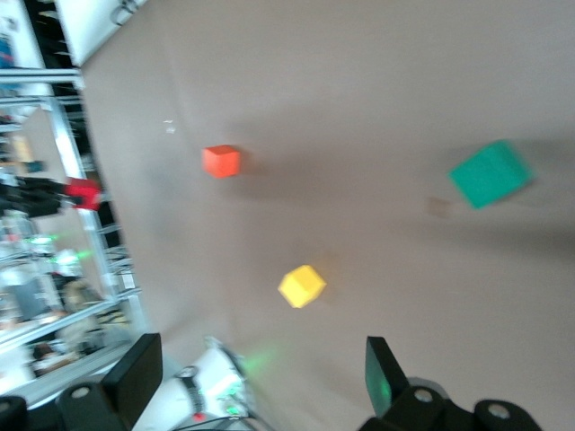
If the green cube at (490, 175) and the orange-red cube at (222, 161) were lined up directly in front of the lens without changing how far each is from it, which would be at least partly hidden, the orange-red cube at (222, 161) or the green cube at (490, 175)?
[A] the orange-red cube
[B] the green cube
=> [A]
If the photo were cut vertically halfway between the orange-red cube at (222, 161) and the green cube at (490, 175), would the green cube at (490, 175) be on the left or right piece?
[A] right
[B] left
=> [A]
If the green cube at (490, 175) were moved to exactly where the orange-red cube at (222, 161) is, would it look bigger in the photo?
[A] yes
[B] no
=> [B]
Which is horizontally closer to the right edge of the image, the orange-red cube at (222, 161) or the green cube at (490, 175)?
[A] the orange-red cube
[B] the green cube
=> [B]
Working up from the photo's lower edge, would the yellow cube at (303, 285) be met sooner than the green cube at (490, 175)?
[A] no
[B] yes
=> [B]
